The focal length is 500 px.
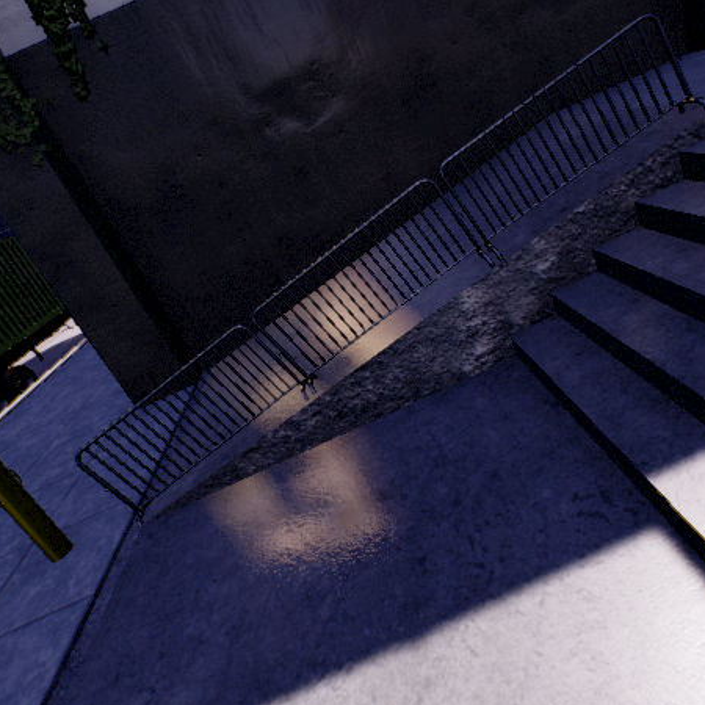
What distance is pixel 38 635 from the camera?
450 centimetres

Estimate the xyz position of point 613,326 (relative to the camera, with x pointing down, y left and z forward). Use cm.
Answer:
(-21, -201, 369)

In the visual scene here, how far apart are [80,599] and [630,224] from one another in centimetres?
579

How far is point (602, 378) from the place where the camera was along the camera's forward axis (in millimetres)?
3635

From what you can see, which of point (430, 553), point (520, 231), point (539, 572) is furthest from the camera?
point (520, 231)

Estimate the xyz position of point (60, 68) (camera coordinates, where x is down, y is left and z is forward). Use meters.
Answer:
(-3.76, 3.81, 6.57)

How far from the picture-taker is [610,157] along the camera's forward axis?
459 cm

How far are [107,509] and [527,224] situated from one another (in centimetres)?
528

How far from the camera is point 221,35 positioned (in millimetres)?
6483

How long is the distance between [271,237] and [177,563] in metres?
4.70

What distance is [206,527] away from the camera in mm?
4773

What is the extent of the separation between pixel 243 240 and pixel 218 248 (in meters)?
0.39

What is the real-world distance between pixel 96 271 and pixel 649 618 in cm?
729

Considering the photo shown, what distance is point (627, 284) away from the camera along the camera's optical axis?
13.3 ft

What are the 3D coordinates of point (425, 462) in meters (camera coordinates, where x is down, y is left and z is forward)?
(0.87, -0.61, 4.14)

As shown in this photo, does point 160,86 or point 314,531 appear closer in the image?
point 314,531

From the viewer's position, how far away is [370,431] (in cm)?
487

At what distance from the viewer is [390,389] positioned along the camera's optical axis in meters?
4.88

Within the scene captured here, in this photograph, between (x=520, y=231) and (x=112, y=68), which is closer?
(x=520, y=231)

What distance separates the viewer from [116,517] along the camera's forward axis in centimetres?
555

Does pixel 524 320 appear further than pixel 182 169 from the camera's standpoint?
No

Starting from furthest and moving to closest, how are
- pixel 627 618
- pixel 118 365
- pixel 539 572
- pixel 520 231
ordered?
1. pixel 118 365
2. pixel 520 231
3. pixel 539 572
4. pixel 627 618

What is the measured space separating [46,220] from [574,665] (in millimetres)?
7499
